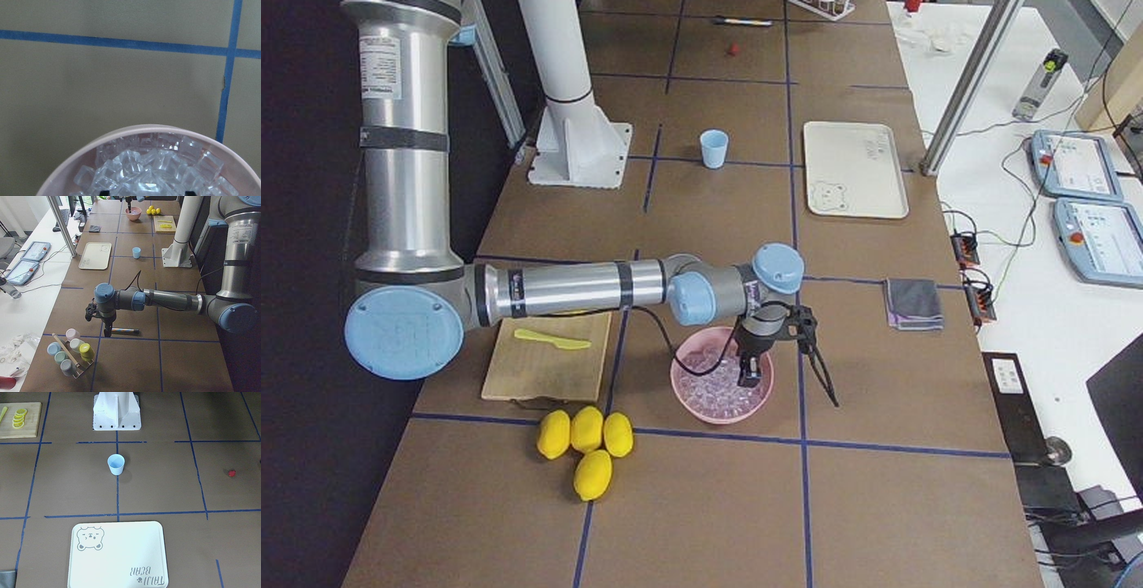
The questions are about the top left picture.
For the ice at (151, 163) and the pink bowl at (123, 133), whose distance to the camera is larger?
ice
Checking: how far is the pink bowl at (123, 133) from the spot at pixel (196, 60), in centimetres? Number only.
14.4
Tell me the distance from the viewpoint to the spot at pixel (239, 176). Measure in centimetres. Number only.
16.6
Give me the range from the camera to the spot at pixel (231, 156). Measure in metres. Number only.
0.145
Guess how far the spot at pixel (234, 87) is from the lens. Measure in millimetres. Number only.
234
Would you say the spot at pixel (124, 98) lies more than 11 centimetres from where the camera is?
Yes
